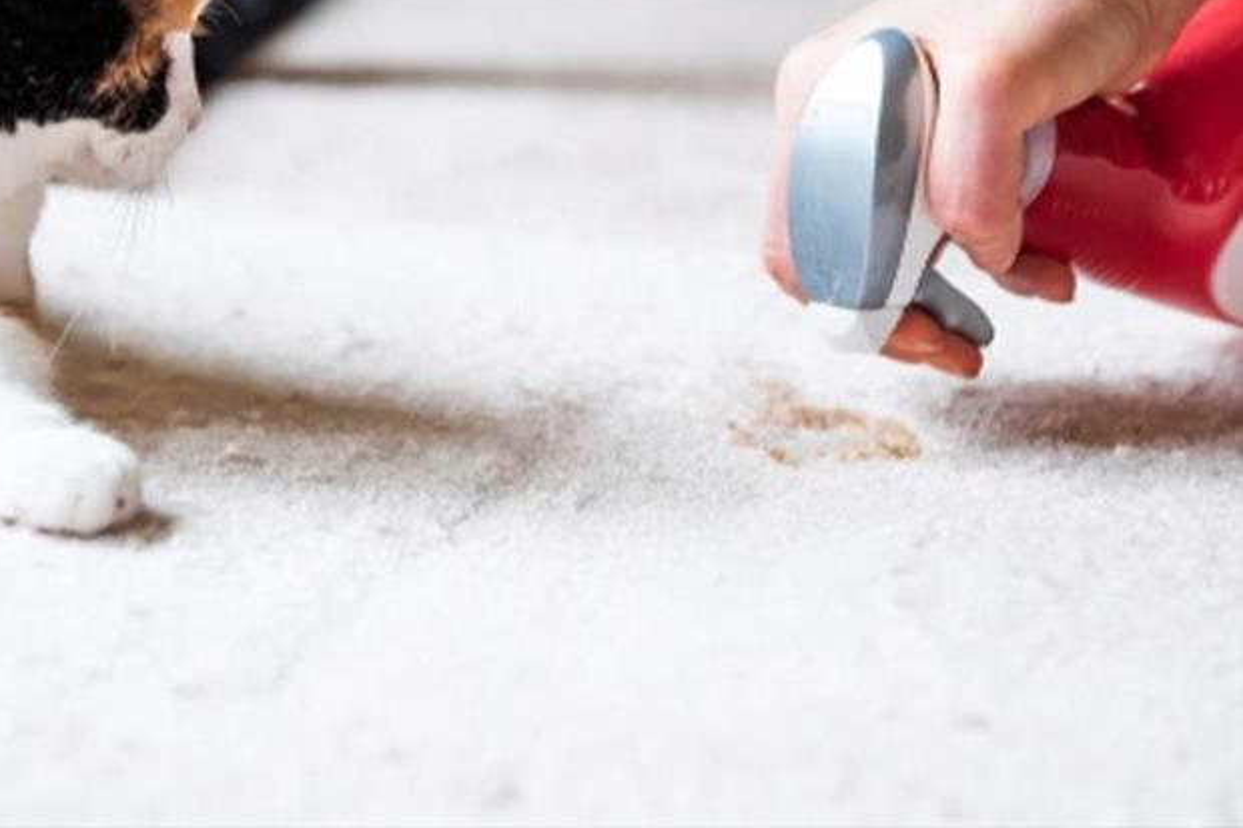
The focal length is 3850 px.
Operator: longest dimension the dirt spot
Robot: It comes to about 0.060m.
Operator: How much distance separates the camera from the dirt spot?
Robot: 1.196m, roughly.
